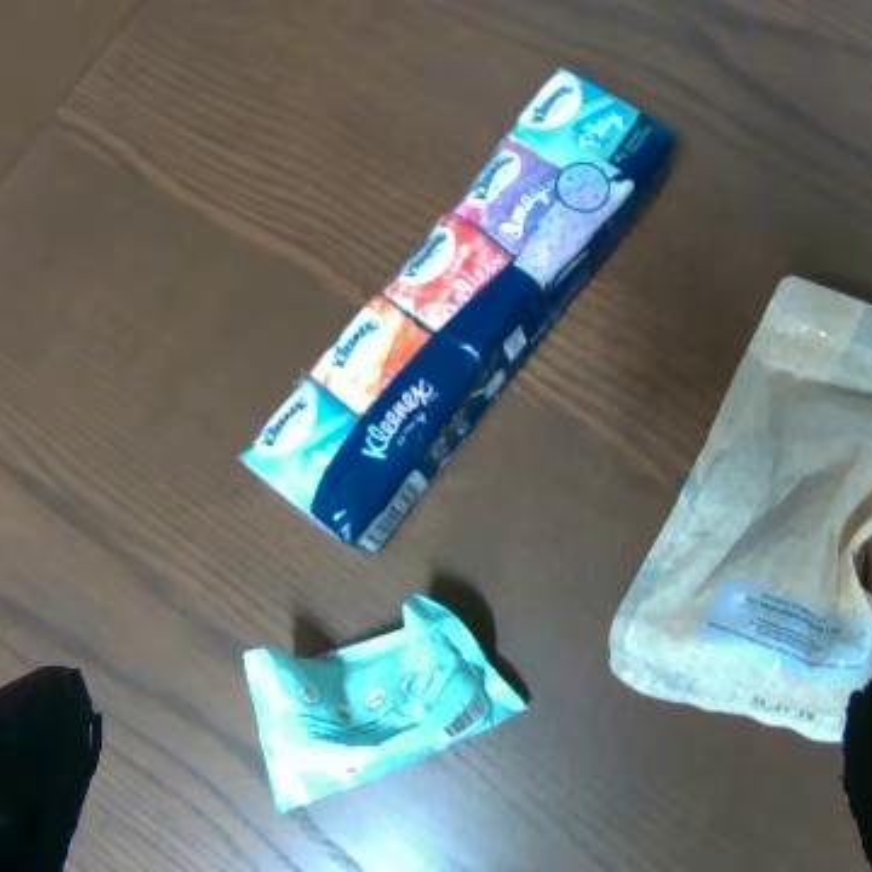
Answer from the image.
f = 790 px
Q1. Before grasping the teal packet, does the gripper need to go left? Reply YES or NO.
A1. YES

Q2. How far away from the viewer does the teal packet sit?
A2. About 14.9 inches

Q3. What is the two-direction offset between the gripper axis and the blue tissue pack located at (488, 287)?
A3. 0.4 inches to the right; 1.2 inches down

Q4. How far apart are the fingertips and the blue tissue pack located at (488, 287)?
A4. About 12.2 inches

